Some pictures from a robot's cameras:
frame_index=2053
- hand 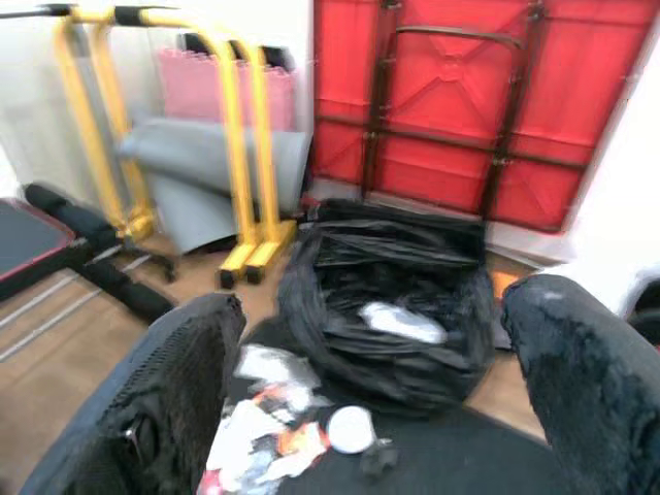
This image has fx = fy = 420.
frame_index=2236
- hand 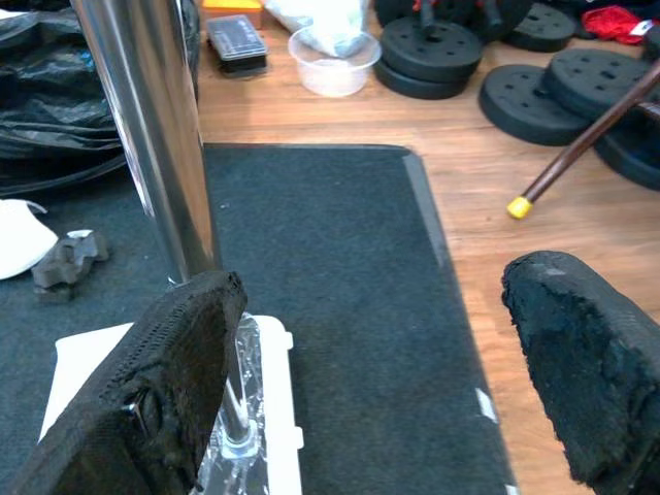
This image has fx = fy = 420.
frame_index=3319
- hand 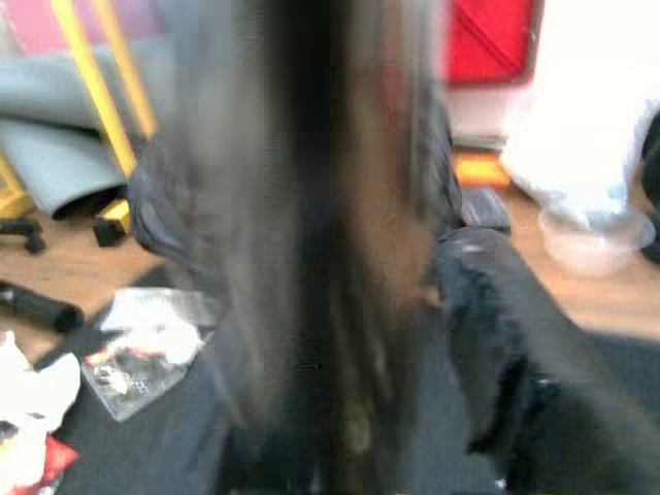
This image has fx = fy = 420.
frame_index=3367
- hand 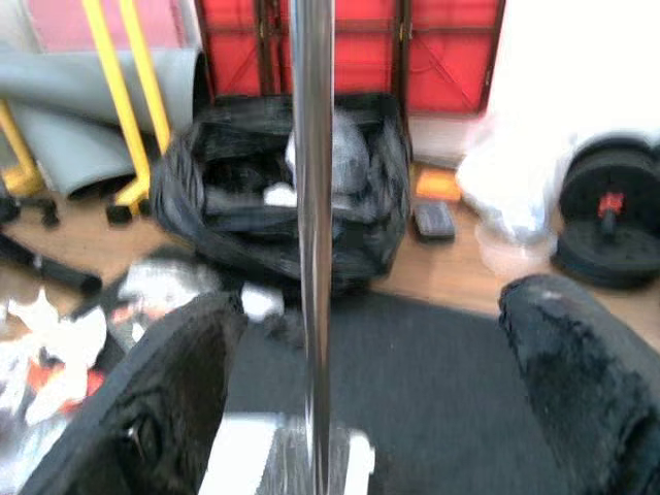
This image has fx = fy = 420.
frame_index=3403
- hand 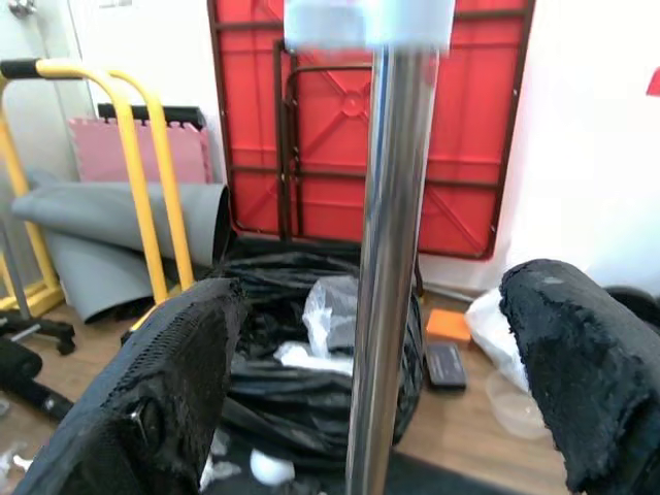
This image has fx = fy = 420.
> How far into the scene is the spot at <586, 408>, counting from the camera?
Approximately 7 centimetres
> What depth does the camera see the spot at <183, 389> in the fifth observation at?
Approximately 7 centimetres
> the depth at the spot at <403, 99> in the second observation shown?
Approximately 80 centimetres
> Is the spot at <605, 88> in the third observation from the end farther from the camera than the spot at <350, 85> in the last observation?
No
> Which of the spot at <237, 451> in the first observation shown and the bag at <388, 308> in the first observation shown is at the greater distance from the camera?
The bag at <388, 308> in the first observation shown
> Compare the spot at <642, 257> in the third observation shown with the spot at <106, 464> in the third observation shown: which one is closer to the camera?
The spot at <106, 464> in the third observation shown
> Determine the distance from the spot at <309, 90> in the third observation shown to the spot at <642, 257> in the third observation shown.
Approximately 82 centimetres
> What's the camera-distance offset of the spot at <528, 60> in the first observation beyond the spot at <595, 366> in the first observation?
Approximately 99 centimetres
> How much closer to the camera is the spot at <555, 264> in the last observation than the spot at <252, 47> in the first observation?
102 centimetres
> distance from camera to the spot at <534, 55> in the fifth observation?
Approximately 105 centimetres
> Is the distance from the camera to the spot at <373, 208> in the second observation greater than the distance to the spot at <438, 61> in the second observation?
No
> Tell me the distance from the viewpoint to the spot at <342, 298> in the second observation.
Approximately 50 centimetres
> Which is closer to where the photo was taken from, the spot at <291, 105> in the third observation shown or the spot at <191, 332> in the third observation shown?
The spot at <291, 105> in the third observation shown
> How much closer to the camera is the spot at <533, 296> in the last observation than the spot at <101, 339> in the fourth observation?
67 centimetres
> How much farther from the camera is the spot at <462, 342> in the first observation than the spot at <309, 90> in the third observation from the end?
85 centimetres
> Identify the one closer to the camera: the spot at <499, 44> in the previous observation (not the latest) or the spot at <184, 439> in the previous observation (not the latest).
The spot at <184, 439> in the previous observation (not the latest)
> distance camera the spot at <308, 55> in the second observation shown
Approximately 85 centimetres
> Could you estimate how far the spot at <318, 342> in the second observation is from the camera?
Approximately 47 centimetres
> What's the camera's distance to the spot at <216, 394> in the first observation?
Approximately 9 centimetres
